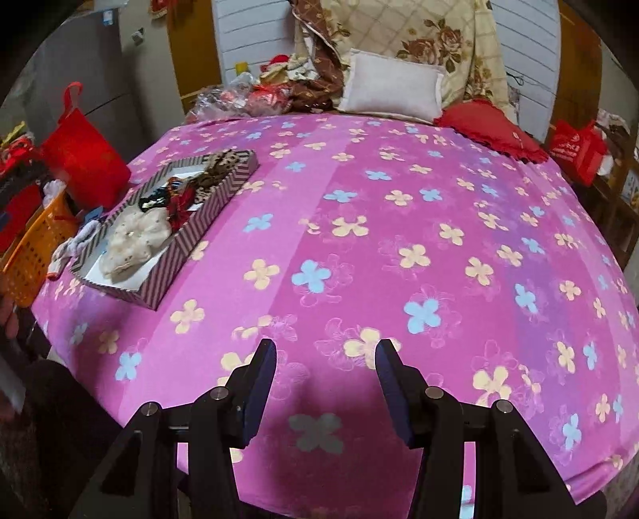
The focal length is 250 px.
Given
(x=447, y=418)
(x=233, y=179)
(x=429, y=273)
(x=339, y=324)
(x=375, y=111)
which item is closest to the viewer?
(x=447, y=418)

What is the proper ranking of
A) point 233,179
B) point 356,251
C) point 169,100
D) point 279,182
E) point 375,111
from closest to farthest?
point 356,251 < point 233,179 < point 279,182 < point 375,111 < point 169,100

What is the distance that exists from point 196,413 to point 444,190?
0.421 meters

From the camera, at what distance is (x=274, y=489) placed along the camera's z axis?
0.129 metres

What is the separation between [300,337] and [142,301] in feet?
0.582

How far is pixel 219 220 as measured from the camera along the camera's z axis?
1.046 ft

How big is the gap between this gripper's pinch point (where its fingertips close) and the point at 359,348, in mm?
78

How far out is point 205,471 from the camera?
4.3 cm

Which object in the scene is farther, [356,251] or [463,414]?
[356,251]

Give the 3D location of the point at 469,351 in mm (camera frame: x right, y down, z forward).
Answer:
(132, 61, 187)

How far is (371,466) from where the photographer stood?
0.138 metres

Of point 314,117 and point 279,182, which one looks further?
point 314,117

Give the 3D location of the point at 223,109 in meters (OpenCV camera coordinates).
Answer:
(-0.401, -0.709, 0.758)

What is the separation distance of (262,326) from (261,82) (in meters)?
1.123

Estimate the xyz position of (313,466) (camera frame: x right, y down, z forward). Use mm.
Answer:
(-6, 131, 141)

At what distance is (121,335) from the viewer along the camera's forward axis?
20.9cm

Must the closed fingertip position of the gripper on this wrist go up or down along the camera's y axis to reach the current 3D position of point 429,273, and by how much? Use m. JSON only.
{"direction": "up", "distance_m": 0.047}

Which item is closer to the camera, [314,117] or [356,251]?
[356,251]

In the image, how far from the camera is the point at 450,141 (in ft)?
1.673

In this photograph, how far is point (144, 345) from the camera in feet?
0.664

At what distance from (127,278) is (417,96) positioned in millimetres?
1056

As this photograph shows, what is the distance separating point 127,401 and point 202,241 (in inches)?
8.49

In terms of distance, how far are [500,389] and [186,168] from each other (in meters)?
0.630

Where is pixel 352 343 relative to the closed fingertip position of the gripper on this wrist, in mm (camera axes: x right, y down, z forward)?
(25, 14, 73)

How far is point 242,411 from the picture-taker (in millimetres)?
69

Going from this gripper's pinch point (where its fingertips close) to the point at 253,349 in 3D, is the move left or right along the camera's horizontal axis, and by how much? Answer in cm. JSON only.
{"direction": "left", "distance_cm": 6.0}

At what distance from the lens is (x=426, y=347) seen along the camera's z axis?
19.4 cm
